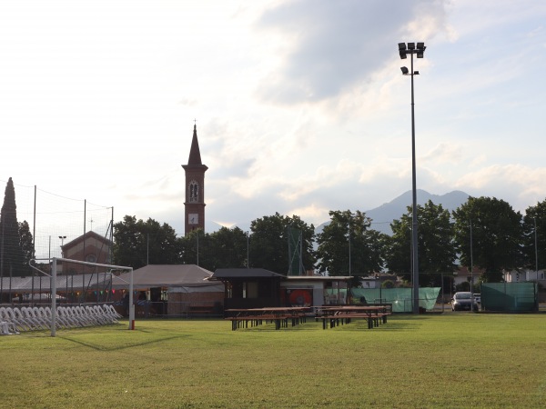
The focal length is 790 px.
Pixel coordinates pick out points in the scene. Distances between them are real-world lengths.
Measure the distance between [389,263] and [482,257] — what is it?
864 centimetres

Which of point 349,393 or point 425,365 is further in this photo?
point 425,365

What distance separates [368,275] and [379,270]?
1.31m

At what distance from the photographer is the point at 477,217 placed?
73.2m

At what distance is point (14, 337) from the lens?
25.5m

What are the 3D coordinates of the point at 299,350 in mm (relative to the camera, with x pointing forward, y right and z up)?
(17766, 607, -3304)

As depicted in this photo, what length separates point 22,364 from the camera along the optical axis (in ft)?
49.3

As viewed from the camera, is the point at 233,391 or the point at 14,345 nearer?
the point at 233,391

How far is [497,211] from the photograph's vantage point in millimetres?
72938

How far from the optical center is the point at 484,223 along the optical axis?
72.9 meters

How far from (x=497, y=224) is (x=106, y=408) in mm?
66318

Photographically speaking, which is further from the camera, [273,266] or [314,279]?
[273,266]

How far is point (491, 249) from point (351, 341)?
5384 centimetres

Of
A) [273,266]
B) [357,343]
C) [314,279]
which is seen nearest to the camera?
[357,343]

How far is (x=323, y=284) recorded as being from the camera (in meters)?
50.4

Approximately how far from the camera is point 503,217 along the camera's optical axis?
236 feet

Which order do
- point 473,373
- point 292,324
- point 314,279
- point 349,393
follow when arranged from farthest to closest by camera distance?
point 314,279 → point 292,324 → point 473,373 → point 349,393

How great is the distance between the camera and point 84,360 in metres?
16.0

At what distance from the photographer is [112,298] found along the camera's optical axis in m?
58.2

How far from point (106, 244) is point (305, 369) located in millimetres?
38181

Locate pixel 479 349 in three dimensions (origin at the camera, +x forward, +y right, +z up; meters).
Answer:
(17.23, 4.52, -3.18)

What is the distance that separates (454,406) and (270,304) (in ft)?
127

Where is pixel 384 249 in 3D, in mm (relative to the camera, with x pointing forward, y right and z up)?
(75000, 10645, -4301)
